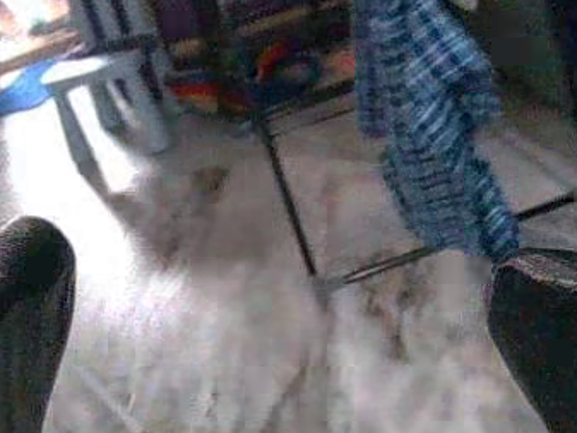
**Calculate the distance from the spot at pixel column 228, row 343 to the spot at pixel column 406, row 392. (in millimeters) Roughly is fine. Return JSON.**
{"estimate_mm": 335}

**From this vantage point, how far off is the spot at pixel column 392, row 298? (in millimeters) Roughly is fine. Return JSON.**
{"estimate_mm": 1220}

**Based on this photo, what's the distance between the spot at pixel column 392, row 298 and the spot at pixel column 372, row 346? (in millimeters) Roughly is fine. Return JSON.**
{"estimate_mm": 115}

